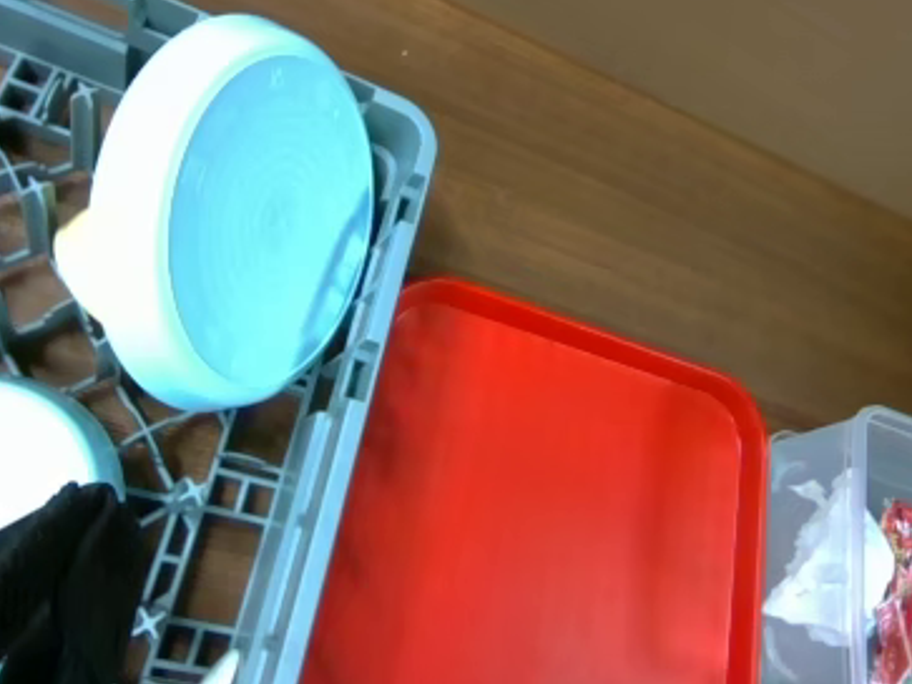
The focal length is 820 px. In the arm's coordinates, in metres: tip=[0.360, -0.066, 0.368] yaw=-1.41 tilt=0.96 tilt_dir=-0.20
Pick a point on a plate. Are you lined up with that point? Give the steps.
Plate: at (242, 215)
Spot straight below the gripper: (190, 576)
Error right in the image ≈ -0.014 m (measured parallel to the ground, though from here the point appears right of the landing spot)
Error up in the image ≈ 0.143 m
Image right, in the arm's axes = (cos(yaw), sin(yaw)) = (cos(-1.41), sin(-1.41)) = (0.160, -0.987)
Image up, in the arm's axes = (-sin(yaw), cos(yaw)) = (0.987, 0.160)
Move = error right · image right + error up · image up = -0.014 · (0.160, -0.987) + 0.143 · (0.987, 0.160) = (0.139, 0.037) m
Target = tip + move = (0.360, -0.066) + (0.139, 0.037) = (0.499, -0.029) m
Distance to move = √(0.139² + 0.037²) = 0.144 m
Lined up (within 0.02 m)? 0.144 ≥ 0.02, so no
